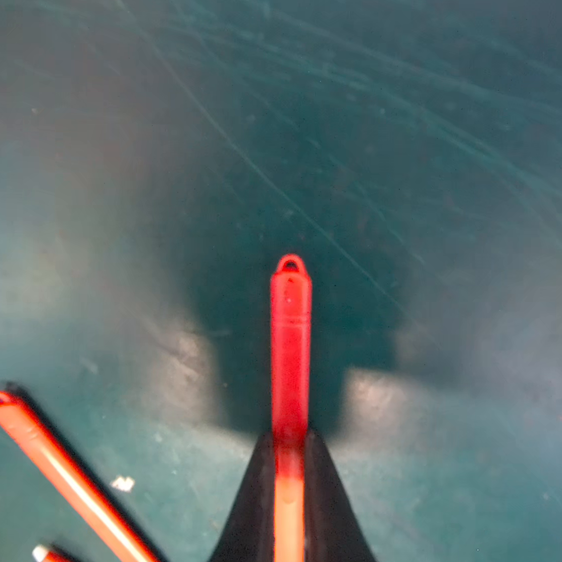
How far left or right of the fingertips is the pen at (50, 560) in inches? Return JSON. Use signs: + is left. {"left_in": 3.0}
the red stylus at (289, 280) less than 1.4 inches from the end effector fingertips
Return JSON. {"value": false}
